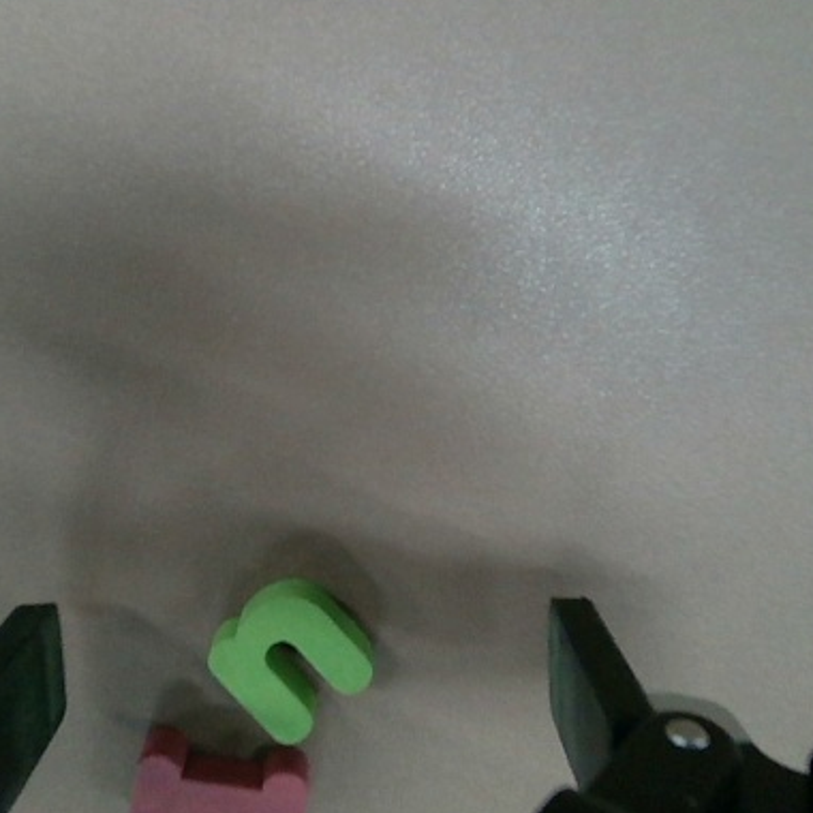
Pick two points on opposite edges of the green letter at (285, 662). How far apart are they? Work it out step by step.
Physical span ~ 2.5 cm
Endpoints: (239, 703), (345, 610)
Span in pixels = sqrt((345 - 239)**2 + (703 - 610)**2) = 141 px
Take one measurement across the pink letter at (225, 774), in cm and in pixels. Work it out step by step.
Physical span ~ 3.0 cm
Endpoints: (137, 774), (307, 774)
Span in pixels = 307 - 137 = 170 px
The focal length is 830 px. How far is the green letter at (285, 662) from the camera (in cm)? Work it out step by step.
Distance = focal length * physical span / span in pixels = 830 * 2.5 / 141 = 14.7 cm
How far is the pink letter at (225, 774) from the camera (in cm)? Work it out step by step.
Distance = focal length * physical span / span in pixels = 830 * 3.0 / 170 = 14.6 cm
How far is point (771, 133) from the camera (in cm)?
14.4
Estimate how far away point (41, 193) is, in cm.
14.3
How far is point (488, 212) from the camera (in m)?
0.145
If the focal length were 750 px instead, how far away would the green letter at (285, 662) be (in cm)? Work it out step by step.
Distance = focal length * physical span / span in pixels = 750 * 2.5 / 141 = 13.3 cm
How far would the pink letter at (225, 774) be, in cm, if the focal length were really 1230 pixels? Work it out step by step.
Distance = focal length * physical span / span in pixels = 1230 * 3.0 / 170 = 21.7 cm
